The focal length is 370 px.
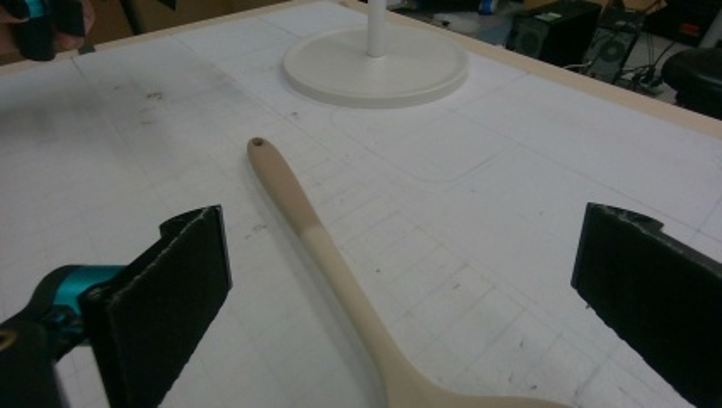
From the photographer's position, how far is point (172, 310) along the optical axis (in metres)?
0.063

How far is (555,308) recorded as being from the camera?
0.642 feet

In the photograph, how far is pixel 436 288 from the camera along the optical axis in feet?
0.676

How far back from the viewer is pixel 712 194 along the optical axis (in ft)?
0.847

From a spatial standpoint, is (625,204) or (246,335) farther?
(625,204)

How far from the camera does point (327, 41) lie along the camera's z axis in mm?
455

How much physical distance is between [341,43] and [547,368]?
1.332ft

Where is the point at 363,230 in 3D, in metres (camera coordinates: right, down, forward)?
(0.002, 0.017, 0.239)

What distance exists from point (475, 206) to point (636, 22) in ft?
5.122

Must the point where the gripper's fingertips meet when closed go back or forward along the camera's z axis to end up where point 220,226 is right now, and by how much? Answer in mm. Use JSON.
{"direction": "back", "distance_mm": 35}

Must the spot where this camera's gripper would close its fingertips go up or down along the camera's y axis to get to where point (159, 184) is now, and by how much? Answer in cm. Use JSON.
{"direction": "up", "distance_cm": 2.1}

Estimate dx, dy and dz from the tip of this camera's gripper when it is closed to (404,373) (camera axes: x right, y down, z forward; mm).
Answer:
(12, 72, 59)

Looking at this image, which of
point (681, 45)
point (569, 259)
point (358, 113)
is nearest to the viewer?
point (569, 259)

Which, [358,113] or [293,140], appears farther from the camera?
[358,113]

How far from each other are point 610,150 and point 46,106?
526 millimetres

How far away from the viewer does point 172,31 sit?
55.6 centimetres

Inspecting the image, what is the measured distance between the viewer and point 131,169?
11.40 inches

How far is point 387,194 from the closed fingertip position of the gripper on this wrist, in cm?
15.2

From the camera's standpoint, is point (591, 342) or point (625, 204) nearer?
point (591, 342)

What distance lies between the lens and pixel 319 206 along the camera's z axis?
0.255 m

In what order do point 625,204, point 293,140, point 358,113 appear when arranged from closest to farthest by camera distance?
point 625,204, point 293,140, point 358,113

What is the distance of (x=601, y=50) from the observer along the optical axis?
1.408 metres

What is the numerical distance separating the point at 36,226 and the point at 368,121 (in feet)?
0.846

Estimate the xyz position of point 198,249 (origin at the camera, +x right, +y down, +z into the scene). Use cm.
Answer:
(-3.1, 0.9, 7.0)

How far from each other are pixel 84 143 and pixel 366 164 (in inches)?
9.70

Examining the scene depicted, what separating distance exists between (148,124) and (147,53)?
187 mm

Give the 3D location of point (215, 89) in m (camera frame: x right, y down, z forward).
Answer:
(-0.153, -0.120, 0.389)
